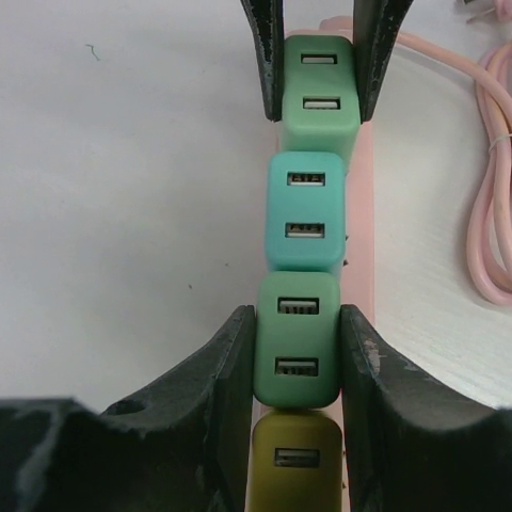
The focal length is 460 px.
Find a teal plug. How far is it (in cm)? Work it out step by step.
Pixel: (305, 210)
Opposite edges: (304, 271), (308, 151)
Apparent size = √((308 - 304)² + (271 - 151)²) = 120 px
True size ≈ 4.0 cm
Depth = focal length × true size / apparent size = 460 × 4.0 / 120 = 15.3 cm
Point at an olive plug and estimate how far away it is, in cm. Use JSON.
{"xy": [293, 458], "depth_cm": 12.3}
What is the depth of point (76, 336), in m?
0.21
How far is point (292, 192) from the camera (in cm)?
14.9
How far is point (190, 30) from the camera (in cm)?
29.2
